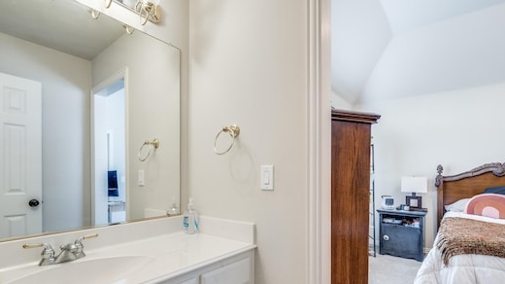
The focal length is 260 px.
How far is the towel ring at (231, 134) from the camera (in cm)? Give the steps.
Endpoints: (235, 124), (217, 154)
Real size ≈ 20.0 cm
Apparent size = √((235 − 217)² + (154 − 124)²) = 35 px
Depth = focal length × real size / apparent size = 260 × 20.0 / 35 = 148.6 cm
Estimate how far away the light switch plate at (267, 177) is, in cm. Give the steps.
Endpoints: (267, 164), (267, 190)
Real size ≈ 13.3 cm
Apparent size = 190 − 164 = 26 px
Depth = focal length × real size / apparent size = 260 × 13.3 / 26 = 133.0 cm
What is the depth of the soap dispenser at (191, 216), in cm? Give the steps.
Endpoints: (190, 198), (190, 233)
Real size ≈ 21.8 cm
Apparent size = 233 − 198 = 35 px
Depth = focal length × real size / apparent size = 260 × 21.8 / 35 = 161.9 cm
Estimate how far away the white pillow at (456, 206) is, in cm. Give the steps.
Endpoints: (444, 208), (468, 201)
Real size ≈ 34.7 cm
Apparent size = √((468 − 444)² + (208 − 201)²) = 25 px
Depth = focal length × real size / apparent size = 260 × 34.7 / 25 = 360.9 cm
